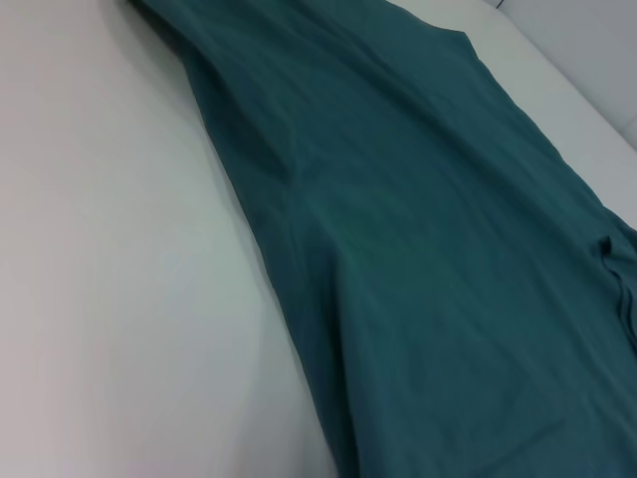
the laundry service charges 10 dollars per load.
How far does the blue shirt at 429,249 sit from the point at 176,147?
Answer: 159 mm
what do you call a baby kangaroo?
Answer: a joey
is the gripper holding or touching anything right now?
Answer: no gripper is visible in the photo, so i can't see it holding or touching anything.
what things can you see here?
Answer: a dark teal cloth, a pale surface
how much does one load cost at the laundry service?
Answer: 10 dollars
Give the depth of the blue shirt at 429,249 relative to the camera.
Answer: 364 mm
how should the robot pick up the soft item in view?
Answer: pinch an edge or fold and lift slowly
